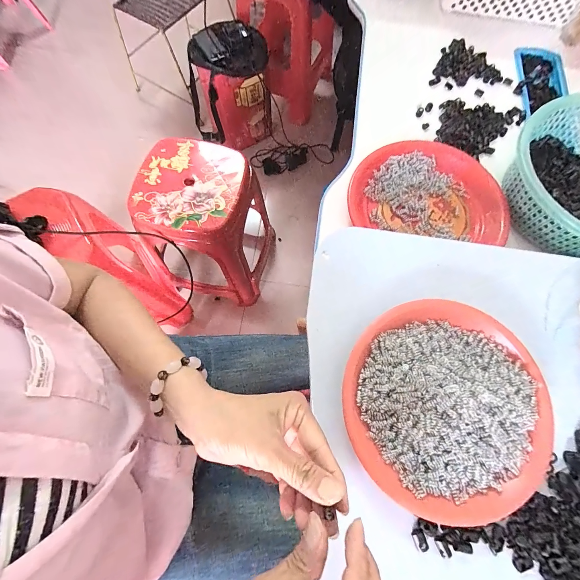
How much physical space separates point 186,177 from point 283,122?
2.131 ft

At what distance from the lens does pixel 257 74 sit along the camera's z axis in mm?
938

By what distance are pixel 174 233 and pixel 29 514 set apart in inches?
22.54

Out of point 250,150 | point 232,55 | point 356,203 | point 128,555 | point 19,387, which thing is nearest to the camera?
point 19,387

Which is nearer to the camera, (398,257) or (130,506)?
(130,506)

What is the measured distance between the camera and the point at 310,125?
1200 millimetres

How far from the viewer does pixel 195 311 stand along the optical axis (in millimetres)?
981

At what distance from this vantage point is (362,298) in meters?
0.335

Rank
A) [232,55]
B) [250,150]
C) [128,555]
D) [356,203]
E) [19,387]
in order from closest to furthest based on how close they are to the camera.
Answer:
1. [19,387]
2. [128,555]
3. [356,203]
4. [232,55]
5. [250,150]

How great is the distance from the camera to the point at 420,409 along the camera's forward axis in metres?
0.277

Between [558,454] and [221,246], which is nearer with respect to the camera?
[558,454]

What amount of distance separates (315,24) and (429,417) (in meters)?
1.481

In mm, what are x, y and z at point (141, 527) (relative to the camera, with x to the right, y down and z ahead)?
(-144, 232, 282)

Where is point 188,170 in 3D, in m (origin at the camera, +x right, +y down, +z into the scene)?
(-0.246, -0.288, 0.699)

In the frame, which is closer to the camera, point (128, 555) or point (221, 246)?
point (128, 555)

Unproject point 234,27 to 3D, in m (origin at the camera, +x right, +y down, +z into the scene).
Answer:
(-0.171, -0.814, 0.897)

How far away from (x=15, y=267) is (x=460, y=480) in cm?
43.0

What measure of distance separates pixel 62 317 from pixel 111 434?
0.114m

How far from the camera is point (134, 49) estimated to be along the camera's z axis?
1.142 m

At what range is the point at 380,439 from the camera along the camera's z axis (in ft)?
0.905

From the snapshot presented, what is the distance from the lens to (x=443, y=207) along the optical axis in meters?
0.440

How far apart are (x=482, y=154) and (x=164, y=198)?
24.93 inches

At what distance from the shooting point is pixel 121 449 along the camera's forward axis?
0.874ft
